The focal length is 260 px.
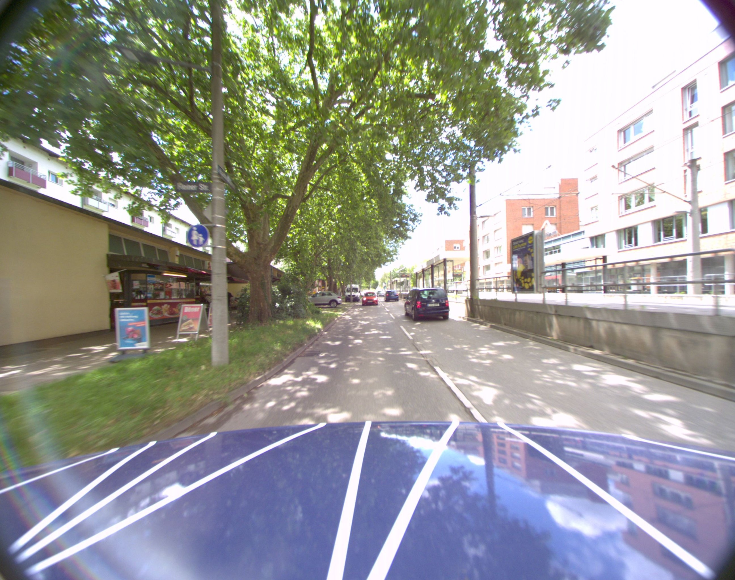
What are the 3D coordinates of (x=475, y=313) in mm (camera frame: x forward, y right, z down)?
(11706, 4840, 957)

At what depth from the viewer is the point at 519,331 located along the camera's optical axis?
8.16 m

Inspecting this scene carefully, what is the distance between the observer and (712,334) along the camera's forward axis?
3543 mm

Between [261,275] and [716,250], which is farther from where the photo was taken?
[716,250]

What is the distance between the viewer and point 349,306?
27.5m

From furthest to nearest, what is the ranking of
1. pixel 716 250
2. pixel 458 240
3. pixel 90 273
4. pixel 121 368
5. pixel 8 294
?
pixel 458 240 → pixel 716 250 → pixel 90 273 → pixel 8 294 → pixel 121 368

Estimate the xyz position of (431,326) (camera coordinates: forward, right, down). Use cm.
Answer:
(1170, 285, 151)

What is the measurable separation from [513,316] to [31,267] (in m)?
14.1

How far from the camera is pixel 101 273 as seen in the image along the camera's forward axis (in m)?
9.14

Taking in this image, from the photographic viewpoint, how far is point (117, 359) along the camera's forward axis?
222 inches

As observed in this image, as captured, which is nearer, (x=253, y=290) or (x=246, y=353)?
(x=246, y=353)

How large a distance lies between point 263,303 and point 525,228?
42.4 m

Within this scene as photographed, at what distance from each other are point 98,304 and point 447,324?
535 inches

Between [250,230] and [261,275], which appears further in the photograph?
[261,275]

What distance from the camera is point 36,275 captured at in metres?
7.11

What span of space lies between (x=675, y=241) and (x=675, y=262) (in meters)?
1.55

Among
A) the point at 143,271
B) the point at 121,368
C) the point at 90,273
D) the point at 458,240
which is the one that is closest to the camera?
the point at 121,368

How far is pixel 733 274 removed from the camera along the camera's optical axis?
3.48 meters

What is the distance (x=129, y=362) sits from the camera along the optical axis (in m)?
5.63

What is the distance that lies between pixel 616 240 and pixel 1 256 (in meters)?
34.4

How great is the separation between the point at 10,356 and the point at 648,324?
14020mm

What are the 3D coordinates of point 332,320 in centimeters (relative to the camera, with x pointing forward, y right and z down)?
(1369, -195, 146)

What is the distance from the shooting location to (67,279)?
792 centimetres
